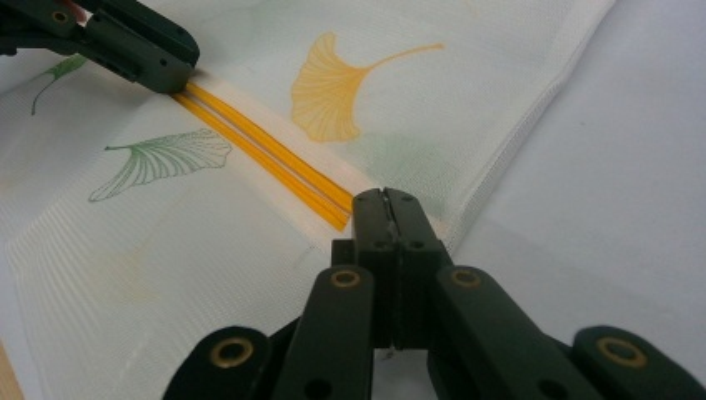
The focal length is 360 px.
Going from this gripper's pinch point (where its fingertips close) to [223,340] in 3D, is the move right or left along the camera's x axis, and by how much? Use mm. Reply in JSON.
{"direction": "left", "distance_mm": 29}

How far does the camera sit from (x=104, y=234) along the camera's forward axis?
14.1 centimetres

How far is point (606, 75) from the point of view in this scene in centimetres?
11.5

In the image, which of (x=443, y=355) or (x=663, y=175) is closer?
(x=443, y=355)

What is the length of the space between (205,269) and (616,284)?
115mm

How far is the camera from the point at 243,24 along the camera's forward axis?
18.2 centimetres

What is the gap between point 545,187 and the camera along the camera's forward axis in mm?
107

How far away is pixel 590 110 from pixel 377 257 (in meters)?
0.088

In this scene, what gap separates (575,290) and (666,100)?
0.065 m

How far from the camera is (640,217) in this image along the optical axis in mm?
97

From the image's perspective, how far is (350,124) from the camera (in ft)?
0.450

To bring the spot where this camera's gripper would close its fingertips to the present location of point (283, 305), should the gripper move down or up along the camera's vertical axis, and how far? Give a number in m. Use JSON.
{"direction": "down", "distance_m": 0.022}

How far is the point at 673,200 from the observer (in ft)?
0.316

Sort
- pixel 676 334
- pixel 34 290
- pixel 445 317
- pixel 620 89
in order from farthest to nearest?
pixel 34 290, pixel 620 89, pixel 676 334, pixel 445 317

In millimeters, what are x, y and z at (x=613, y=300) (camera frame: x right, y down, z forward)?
(66, 26, 91)

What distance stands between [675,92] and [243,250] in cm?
13.8

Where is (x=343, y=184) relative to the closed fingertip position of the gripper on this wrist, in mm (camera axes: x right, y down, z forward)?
(-11, -11, 0)

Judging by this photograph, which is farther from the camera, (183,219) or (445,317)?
(183,219)

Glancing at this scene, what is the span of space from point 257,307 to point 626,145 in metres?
0.116

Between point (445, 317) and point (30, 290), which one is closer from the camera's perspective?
point (445, 317)

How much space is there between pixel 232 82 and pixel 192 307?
106mm

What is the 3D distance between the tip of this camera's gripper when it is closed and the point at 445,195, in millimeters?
22

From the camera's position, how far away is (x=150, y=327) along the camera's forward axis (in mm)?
107

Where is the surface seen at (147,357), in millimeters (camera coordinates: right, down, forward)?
(-58, 45, 102)

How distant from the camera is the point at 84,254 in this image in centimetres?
13.9

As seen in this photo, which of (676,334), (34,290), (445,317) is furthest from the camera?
(34,290)

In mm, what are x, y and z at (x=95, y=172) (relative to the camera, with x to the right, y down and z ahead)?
(-117, -12, 164)
